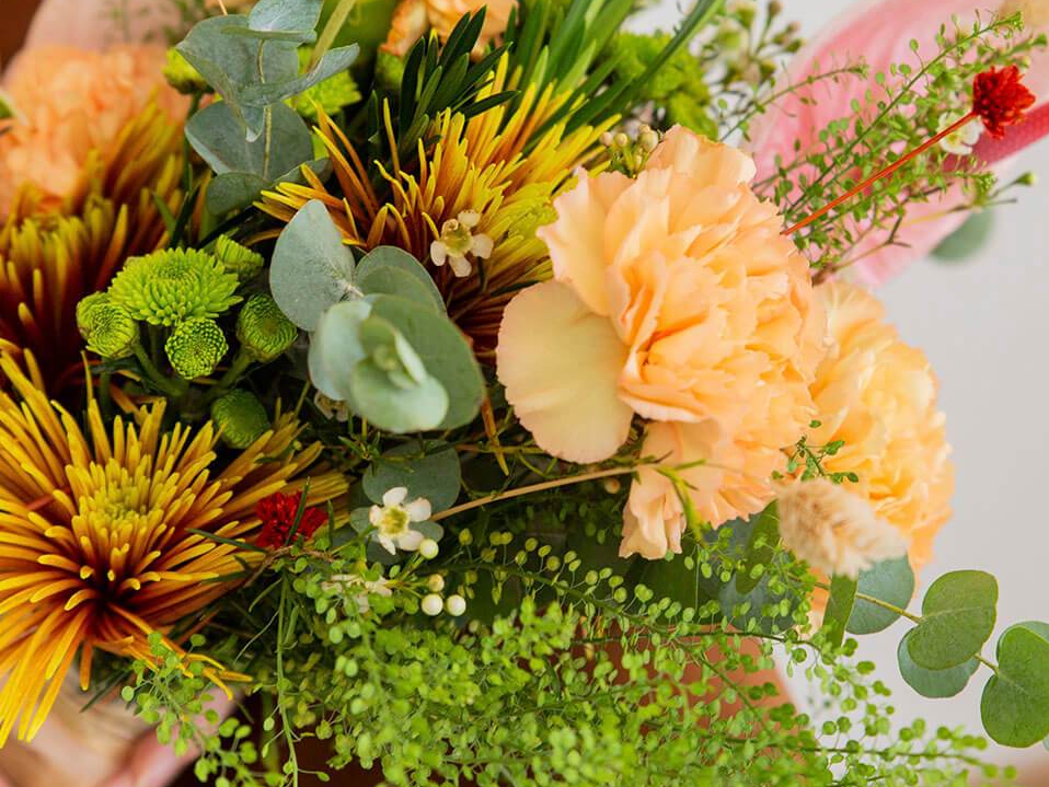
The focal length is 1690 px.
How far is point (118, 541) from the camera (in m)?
0.337
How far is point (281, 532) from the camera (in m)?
0.338
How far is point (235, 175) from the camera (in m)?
0.340
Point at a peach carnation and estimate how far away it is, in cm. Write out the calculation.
Location: (667, 337)
Endpoints: (667, 135), (675, 546)
Apparent size = √((675 − 667)² + (546 − 135)²) = 411 px
True size ≈ 7.6 cm
Distance = focal length × true size ÷ apparent size = 1690 × 7.6 ÷ 411 = 31.3 cm
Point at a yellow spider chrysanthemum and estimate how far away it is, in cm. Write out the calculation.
Location: (457, 187)
Endpoints: (267, 212), (603, 159)
Apparent size = √((603 − 267)² + (212 − 159)²) = 340 px
True size ≈ 6.8 cm
Distance = focal length × true size ÷ apparent size = 1690 × 6.8 ÷ 340 = 33.8 cm
